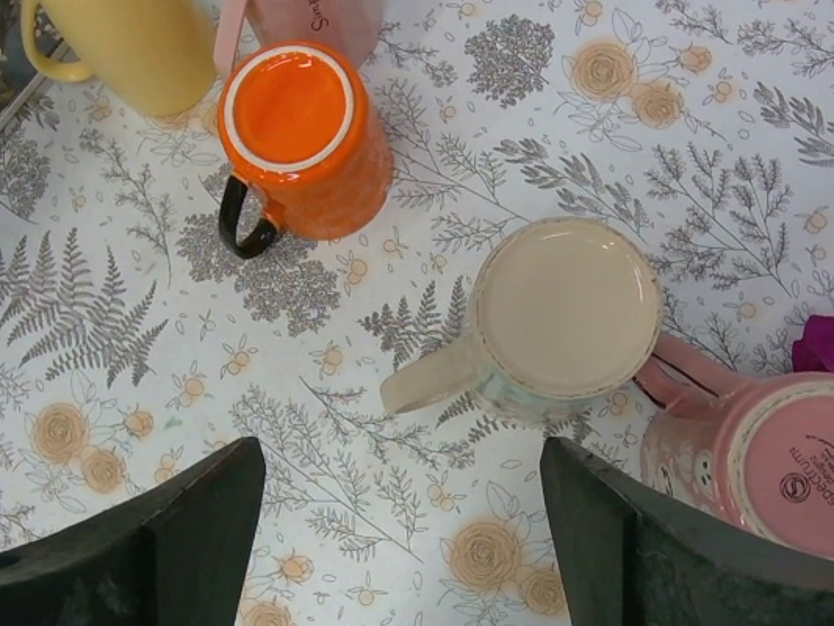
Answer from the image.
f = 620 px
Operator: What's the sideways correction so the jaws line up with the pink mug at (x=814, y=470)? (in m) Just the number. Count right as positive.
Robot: +0.171
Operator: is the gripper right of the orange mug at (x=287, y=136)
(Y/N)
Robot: Y
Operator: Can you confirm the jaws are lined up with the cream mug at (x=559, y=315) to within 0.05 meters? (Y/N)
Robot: N
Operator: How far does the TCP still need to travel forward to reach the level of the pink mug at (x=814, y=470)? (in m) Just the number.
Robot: 0.049
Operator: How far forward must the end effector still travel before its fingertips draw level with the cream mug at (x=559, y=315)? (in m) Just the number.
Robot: 0.093
